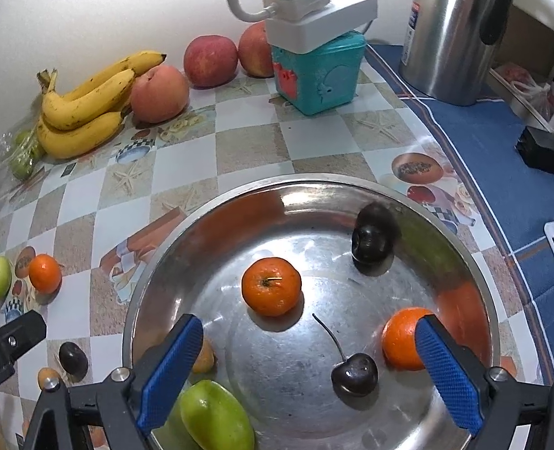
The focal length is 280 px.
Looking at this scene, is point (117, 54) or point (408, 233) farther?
point (117, 54)

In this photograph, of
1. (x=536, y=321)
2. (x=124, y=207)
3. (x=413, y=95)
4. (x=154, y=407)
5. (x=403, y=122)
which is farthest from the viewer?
(x=413, y=95)

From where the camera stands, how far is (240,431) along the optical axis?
118mm

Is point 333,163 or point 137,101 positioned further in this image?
point 137,101

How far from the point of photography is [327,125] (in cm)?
26.5

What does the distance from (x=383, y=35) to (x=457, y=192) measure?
35.1 cm

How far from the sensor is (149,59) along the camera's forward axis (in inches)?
11.29

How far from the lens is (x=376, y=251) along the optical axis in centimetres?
17.3

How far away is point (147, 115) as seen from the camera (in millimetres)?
277

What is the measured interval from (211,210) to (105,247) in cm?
12.1

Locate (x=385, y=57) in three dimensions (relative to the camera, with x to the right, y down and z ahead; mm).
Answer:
(163, -270, 351)

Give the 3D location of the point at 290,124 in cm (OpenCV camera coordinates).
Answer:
(1.2, -10.3, 27.0)

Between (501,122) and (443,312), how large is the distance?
0.305 metres

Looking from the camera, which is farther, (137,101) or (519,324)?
(137,101)

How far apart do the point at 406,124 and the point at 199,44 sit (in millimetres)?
273

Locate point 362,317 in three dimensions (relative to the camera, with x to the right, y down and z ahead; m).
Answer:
(0.057, 0.062, 0.169)

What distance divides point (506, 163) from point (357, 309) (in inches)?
9.97

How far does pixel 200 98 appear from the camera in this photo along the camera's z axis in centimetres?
31.7

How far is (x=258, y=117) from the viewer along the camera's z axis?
11.03 inches

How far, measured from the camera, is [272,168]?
238mm

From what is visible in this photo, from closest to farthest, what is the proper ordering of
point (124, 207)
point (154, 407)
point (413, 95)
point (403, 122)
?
point (154, 407), point (124, 207), point (403, 122), point (413, 95)

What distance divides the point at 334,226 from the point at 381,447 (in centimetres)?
16.0

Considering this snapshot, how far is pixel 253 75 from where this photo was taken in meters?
0.328
